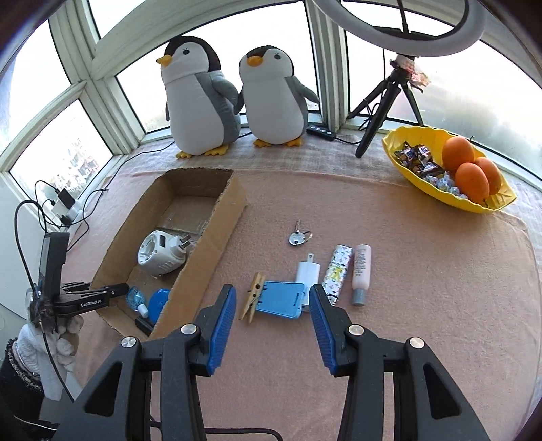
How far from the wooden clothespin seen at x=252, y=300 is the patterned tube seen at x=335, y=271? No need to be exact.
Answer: ~10 centimetres
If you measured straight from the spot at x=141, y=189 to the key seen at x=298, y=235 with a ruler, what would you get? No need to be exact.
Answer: ~41 centimetres
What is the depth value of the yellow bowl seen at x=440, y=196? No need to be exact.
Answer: Approximately 23 centimetres.
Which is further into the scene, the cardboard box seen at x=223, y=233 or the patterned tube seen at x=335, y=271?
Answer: The cardboard box is farther.
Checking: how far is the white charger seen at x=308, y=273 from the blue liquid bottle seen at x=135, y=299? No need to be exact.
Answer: Straight line: 24 centimetres.
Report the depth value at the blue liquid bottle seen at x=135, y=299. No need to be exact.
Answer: 25 centimetres from the camera.
